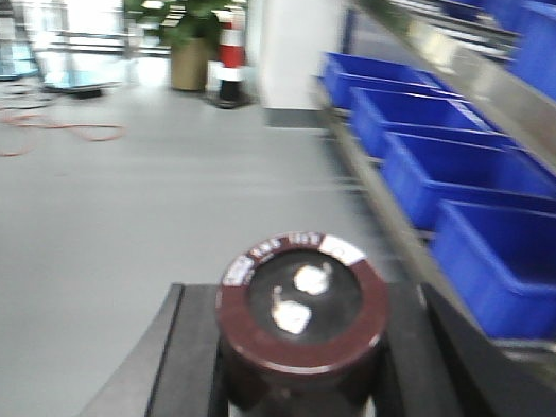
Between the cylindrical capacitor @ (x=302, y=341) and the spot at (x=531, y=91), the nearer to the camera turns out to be the cylindrical capacitor @ (x=302, y=341).
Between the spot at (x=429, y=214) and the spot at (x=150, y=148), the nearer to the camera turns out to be the spot at (x=429, y=214).
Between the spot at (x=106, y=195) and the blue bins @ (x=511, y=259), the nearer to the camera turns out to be the blue bins @ (x=511, y=259).
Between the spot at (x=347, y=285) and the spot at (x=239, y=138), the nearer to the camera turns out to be the spot at (x=347, y=285).
